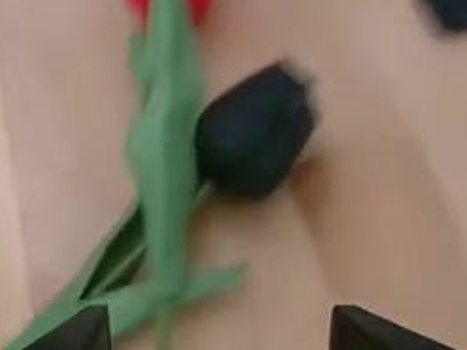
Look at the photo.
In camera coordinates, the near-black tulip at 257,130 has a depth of 177 mm.
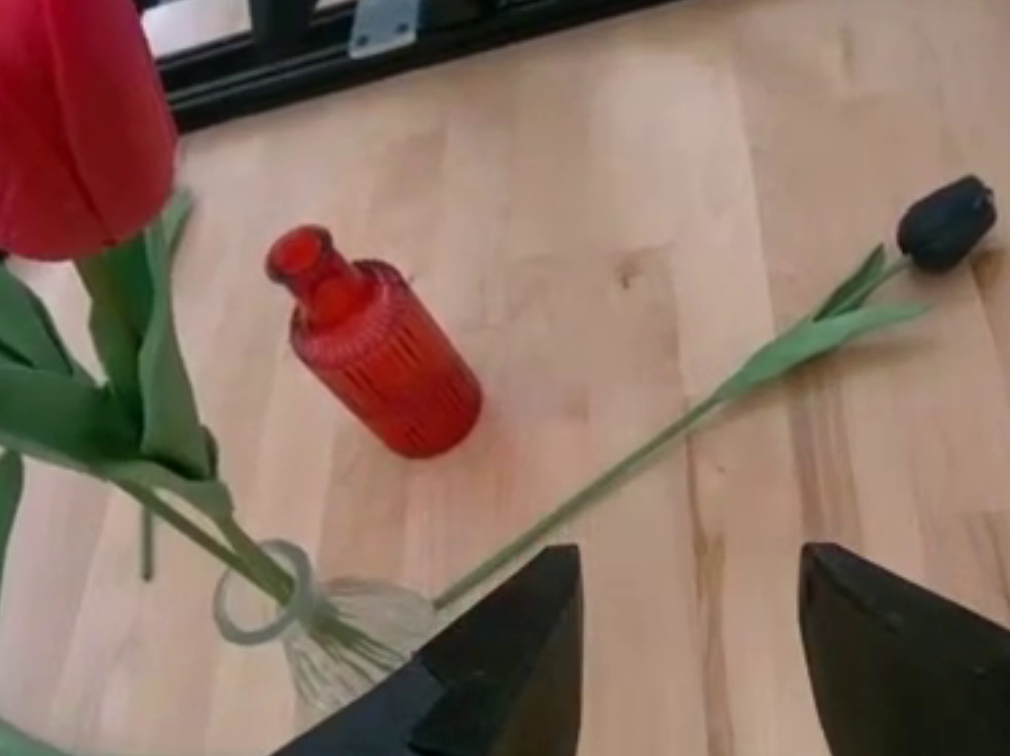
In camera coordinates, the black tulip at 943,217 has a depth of 390 mm.
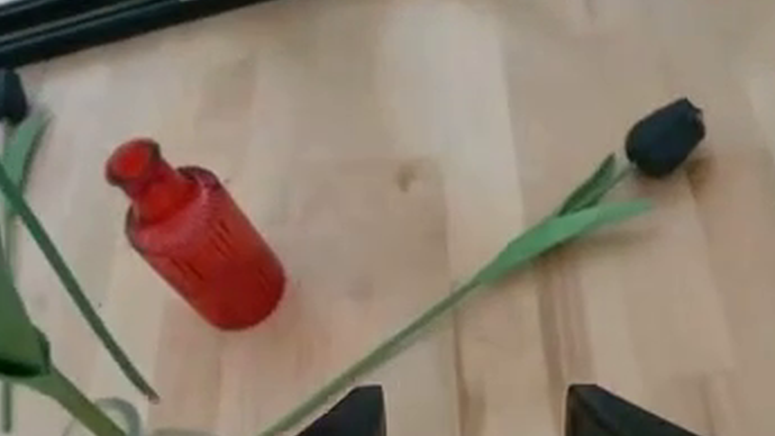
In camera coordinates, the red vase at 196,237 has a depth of 380 mm.
